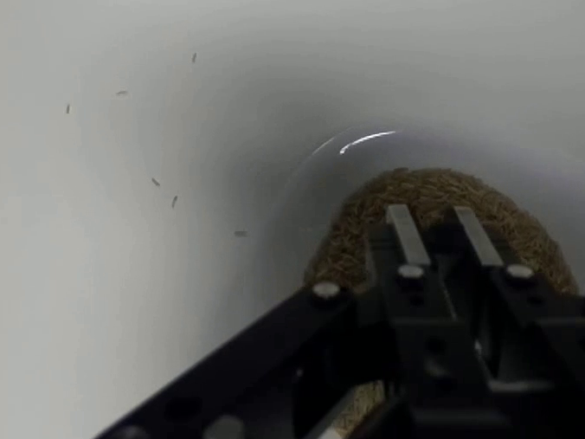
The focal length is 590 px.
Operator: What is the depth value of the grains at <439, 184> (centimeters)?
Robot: ~32.8cm
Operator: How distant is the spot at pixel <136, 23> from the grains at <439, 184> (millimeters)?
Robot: ~248mm
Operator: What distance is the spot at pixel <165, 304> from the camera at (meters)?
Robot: ~0.368m
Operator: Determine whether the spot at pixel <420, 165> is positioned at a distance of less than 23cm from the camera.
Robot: no
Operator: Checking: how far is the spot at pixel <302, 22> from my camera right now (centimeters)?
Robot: ~40.2cm
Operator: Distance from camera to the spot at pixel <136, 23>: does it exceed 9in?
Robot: yes
